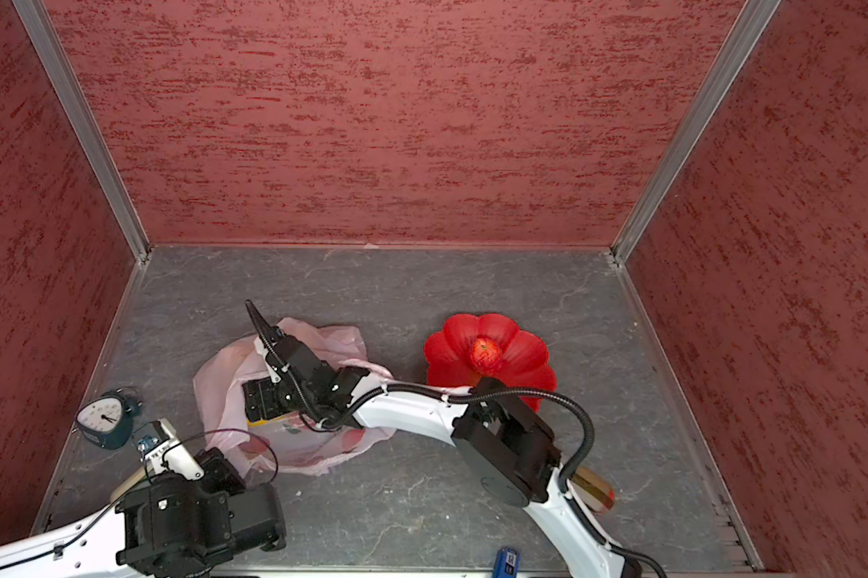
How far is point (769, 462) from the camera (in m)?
0.828
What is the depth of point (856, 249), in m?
0.687
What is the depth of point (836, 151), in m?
0.718
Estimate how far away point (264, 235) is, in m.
1.260
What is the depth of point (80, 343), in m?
1.021
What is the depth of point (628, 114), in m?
0.996
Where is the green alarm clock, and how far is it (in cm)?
(105, 420), 90.3 cm
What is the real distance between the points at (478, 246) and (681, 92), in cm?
51.5
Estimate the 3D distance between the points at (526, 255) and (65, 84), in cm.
104.4
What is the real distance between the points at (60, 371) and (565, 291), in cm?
107.4
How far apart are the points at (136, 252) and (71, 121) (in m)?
0.361
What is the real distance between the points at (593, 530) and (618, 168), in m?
0.796
